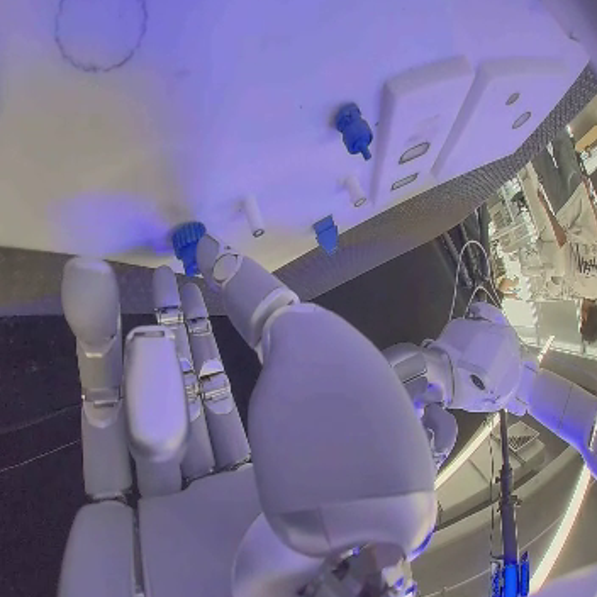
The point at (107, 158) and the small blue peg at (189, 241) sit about 2.5 inches from each other.
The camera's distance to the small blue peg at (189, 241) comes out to 4.8 inches.
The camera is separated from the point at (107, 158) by 2.4 inches.
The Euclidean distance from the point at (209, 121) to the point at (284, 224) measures 4.6 inches.
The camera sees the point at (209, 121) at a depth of 3.0 inches.
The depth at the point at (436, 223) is 17.0 inches.
